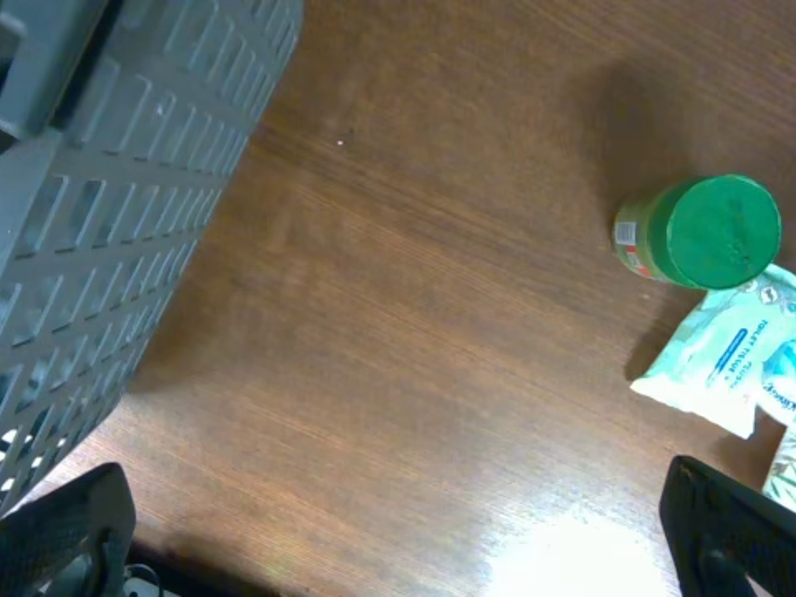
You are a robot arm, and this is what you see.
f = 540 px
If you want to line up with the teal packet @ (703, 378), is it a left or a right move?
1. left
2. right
2
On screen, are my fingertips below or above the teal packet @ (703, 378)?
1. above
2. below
2
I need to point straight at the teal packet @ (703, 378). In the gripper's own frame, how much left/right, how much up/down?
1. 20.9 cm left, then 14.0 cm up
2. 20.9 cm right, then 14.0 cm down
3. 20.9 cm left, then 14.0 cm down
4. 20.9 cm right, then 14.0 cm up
2
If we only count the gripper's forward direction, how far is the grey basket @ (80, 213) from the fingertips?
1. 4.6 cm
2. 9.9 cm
2
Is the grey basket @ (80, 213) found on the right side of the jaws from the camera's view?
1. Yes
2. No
2
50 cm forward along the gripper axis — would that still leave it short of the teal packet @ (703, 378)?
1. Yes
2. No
2
